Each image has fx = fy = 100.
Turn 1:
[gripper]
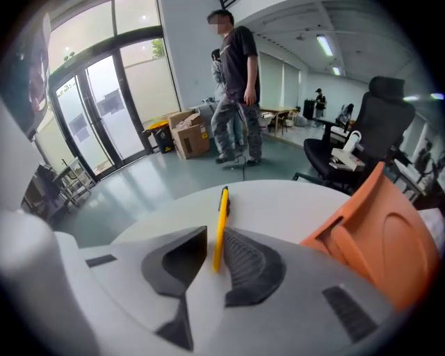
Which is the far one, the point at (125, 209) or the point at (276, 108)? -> point at (276, 108)
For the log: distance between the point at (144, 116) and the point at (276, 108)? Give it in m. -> 3.42
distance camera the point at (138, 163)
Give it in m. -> 2.04
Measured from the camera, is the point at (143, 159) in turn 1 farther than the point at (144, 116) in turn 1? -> yes
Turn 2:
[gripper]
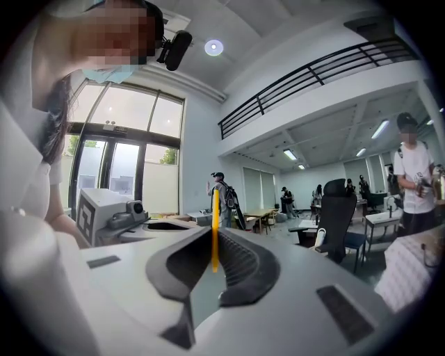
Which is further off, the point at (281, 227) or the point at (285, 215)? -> point at (285, 215)
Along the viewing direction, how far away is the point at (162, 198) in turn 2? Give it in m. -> 2.47
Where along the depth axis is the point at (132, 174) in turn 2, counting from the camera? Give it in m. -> 2.08
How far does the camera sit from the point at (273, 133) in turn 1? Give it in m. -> 2.82
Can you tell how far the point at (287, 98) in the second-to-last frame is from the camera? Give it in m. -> 3.39
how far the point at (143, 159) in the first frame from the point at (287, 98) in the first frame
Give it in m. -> 5.69
